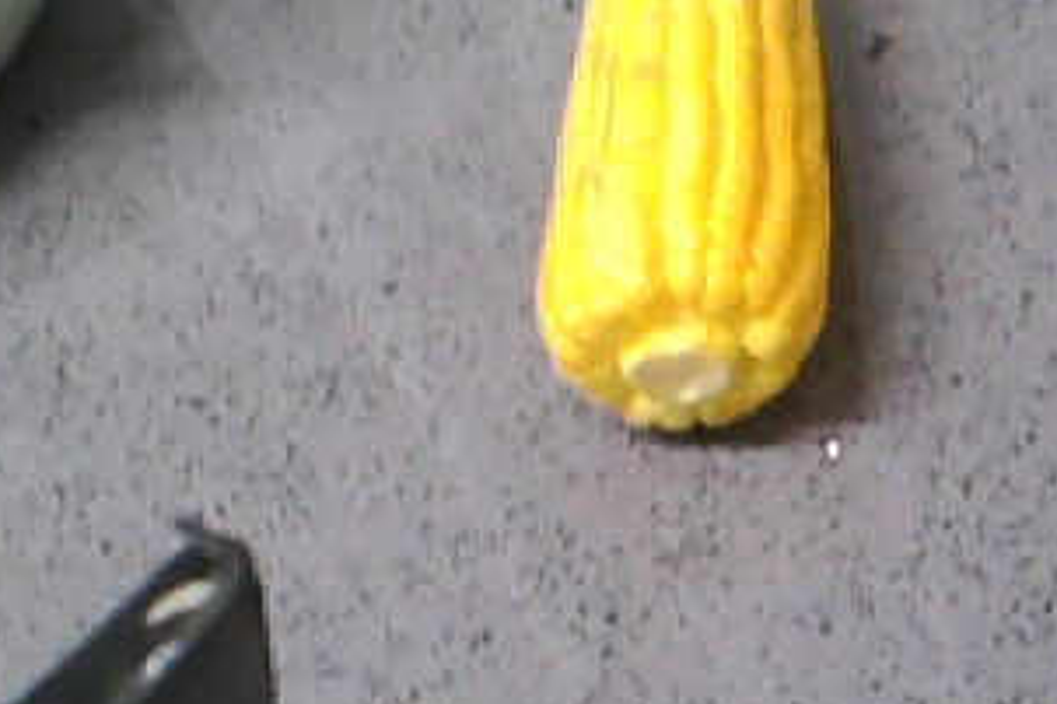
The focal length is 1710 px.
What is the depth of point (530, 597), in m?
0.29
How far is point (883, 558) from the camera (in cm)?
27.9
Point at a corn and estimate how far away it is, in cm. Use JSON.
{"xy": [687, 246], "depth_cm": 28.1}
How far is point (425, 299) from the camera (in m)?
0.35
